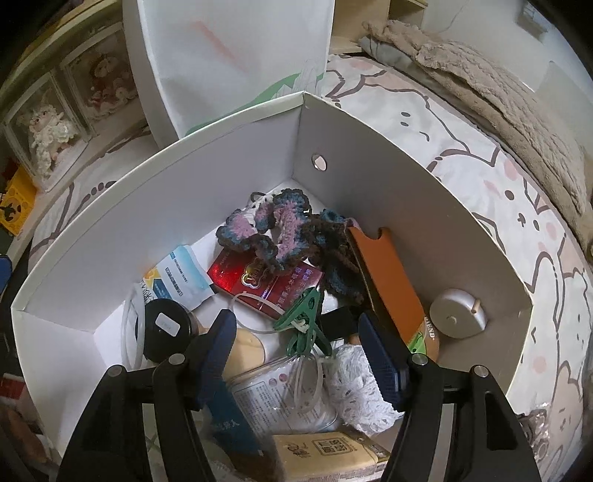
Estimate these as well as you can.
which is deeper pixel (322, 445) or the white box seen at (371, 148)
Return JSON. -> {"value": "white box seen at (371, 148)"}
What's the difference between how far pixel (329, 189) is and how far pixel (262, 255) is from the camera? Give it in meters. Return JSON. -> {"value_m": 0.066}
Between the white box seen at (371, 148) and the green clip seen at (306, 323), what's the distance? Give it in meters. Return JSON. -> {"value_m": 0.140}
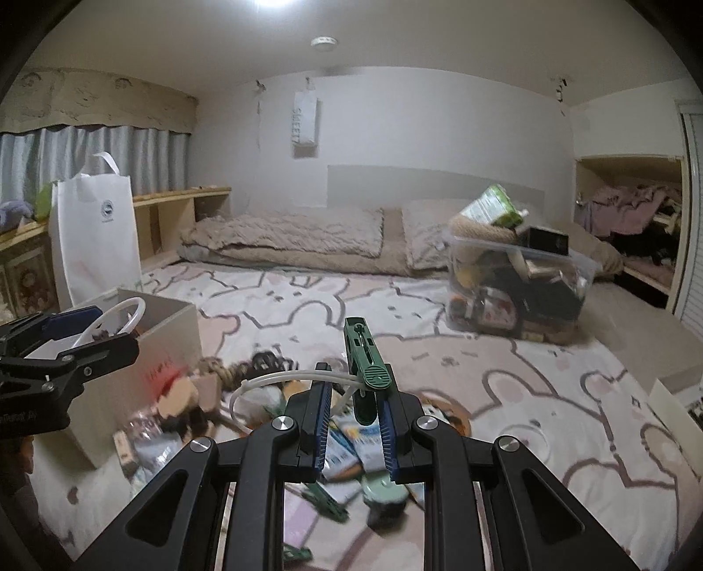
which is deeper pixel (154, 431) or pixel (493, 94)
Return JSON. -> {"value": "pixel (493, 94)"}
What's the difference between how far the green clip seen at (367, 365) is and how far pixel (247, 512) is from the camera? Give it in meters. Return JSON. -> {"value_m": 0.067}
Between the green clip seen at (367, 365) and pixel (446, 366), what's the distance? Give it in meters. Return JSON. -> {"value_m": 0.379}
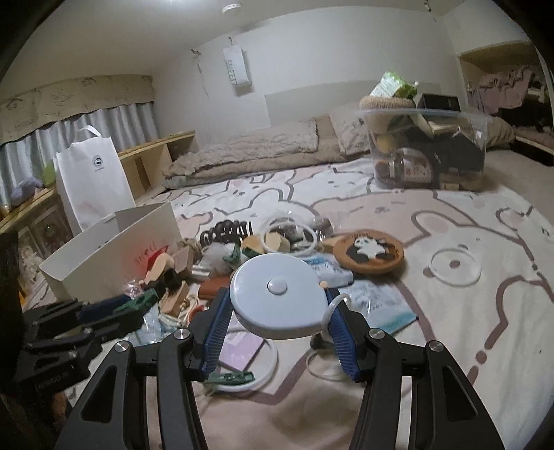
which is deeper pixel (136, 148) or the round tape measure seen at (277, 297)
Return JSON. -> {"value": "pixel (136, 148)"}
What's the difference between how far pixel (175, 172) is and how far pixel (357, 208) is from the camera? Give it in meters. Return JSON. -> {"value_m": 0.597}
Between pixel (175, 172) and the round tape measure seen at (277, 297), what's the distance? Give it in meters. Return JSON. -> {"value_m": 1.146}
